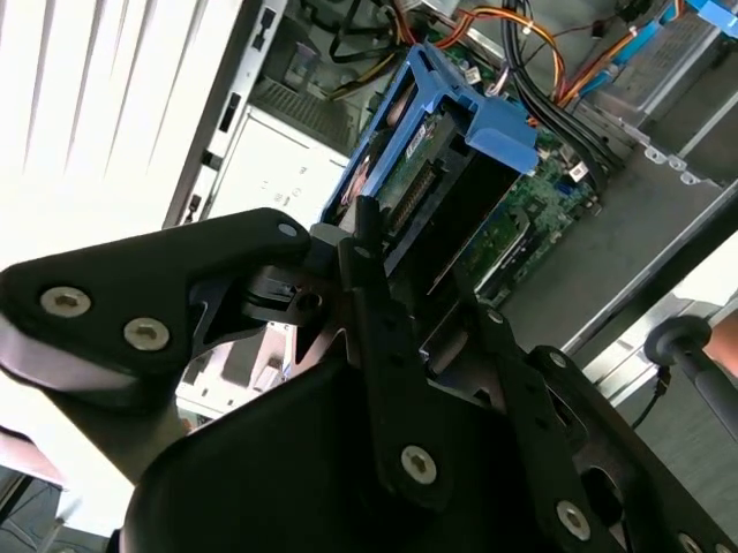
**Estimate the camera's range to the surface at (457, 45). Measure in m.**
0.398 meters, roughly.

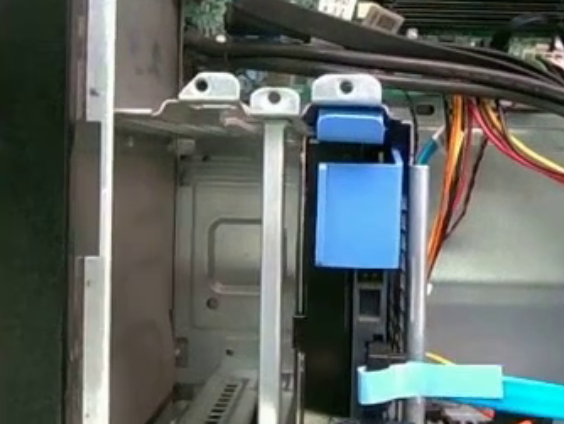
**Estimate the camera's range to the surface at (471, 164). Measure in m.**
0.316 meters, roughly.

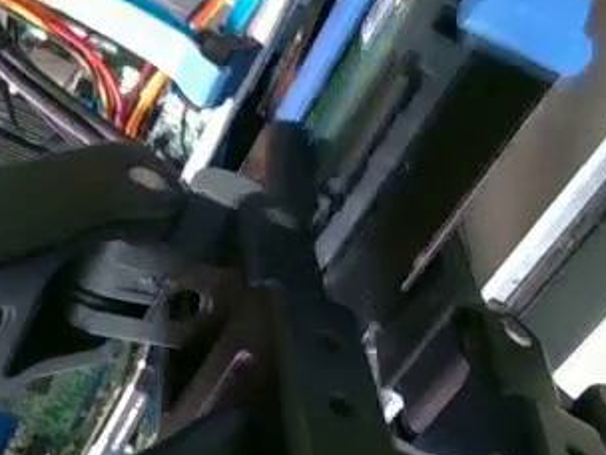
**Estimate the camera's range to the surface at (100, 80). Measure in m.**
0.268 meters, roughly.

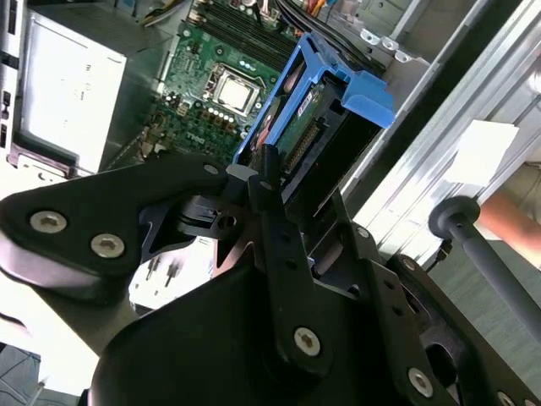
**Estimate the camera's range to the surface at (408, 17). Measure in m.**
0.398 meters, roughly.

